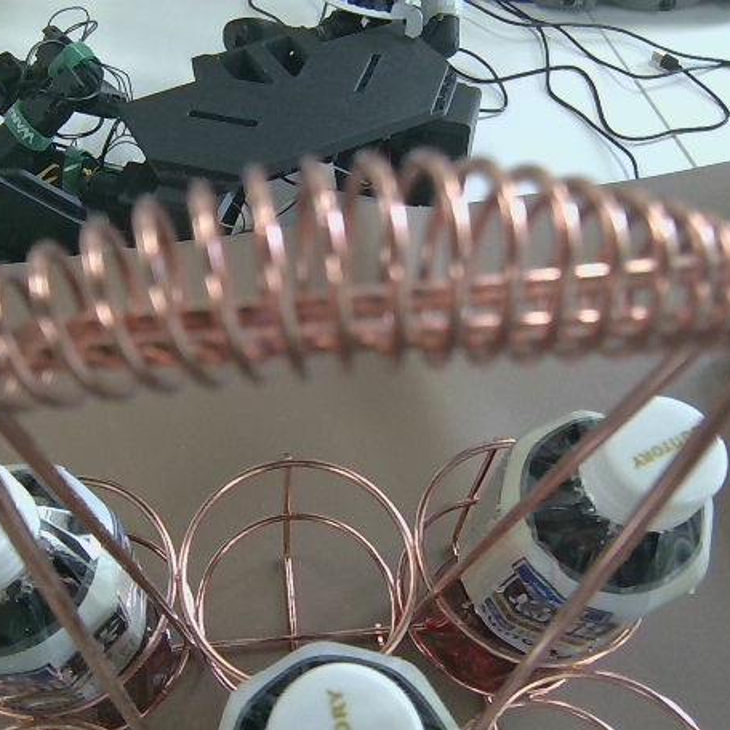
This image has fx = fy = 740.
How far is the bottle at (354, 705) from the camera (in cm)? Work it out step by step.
Real size ≈ 4.2 cm
Edges: (228, 705), (442, 705)
Apparent size = 442 - 228 = 214 px
Depth = focal length · real size / apparent size = 740 · 4.2 / 214 = 14.5 cm
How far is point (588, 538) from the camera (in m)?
0.201
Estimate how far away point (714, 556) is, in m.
0.390
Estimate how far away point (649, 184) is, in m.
0.533
